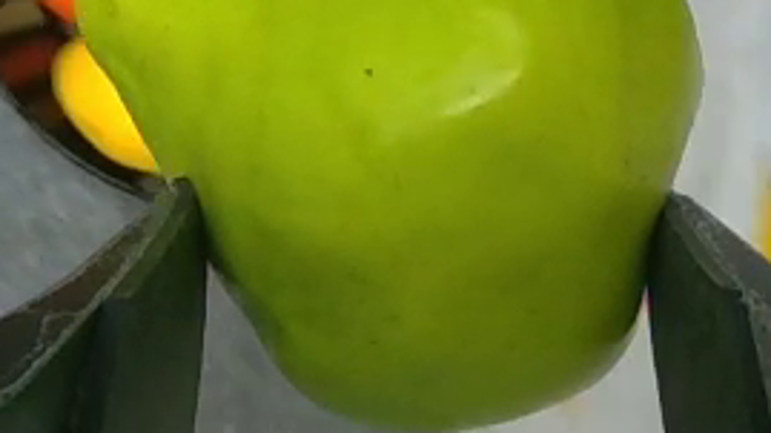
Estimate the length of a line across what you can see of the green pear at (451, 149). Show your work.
Physical size ~ 6.5 cm
Opposite edges: (183, 180), (693, 122)
Size in pixels = sqrt((693 - 183)**2 + (180 - 122)**2) = 513 px
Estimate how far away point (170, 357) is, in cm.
11.8
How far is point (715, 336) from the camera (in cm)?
10.8
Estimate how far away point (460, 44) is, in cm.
12.2
